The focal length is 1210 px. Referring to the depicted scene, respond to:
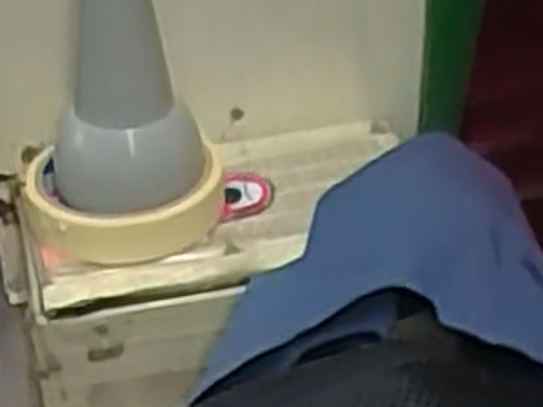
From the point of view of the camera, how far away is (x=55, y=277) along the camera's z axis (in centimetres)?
52.3

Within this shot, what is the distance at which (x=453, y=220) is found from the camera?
1.721 feet

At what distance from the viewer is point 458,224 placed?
525 millimetres

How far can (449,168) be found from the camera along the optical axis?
554mm

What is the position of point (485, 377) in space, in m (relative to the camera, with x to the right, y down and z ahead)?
(0.080, 0.065, 0.469)

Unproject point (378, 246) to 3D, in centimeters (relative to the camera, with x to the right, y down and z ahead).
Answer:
(4.3, 1.7, 49.9)

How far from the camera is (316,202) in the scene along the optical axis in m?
0.552

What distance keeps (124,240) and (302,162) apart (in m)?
0.115

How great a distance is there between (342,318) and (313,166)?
132mm

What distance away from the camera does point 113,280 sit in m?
0.523

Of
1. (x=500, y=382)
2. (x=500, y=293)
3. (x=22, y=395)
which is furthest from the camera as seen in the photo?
(x=22, y=395)

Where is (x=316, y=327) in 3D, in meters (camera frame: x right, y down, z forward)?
(0.017, 0.048, 0.476)

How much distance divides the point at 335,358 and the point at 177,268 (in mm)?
92

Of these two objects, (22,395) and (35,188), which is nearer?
(35,188)

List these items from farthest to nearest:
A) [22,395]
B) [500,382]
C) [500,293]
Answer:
[22,395] > [500,293] > [500,382]

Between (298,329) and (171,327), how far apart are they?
6.7 cm

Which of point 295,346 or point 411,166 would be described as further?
point 411,166

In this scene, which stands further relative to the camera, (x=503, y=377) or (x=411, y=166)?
(x=411, y=166)

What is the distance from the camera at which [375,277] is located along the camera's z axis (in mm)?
478

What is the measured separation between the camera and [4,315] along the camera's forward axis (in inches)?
25.43

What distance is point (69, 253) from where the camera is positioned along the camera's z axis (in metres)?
0.524

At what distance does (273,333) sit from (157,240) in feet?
0.232

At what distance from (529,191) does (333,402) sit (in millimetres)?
385
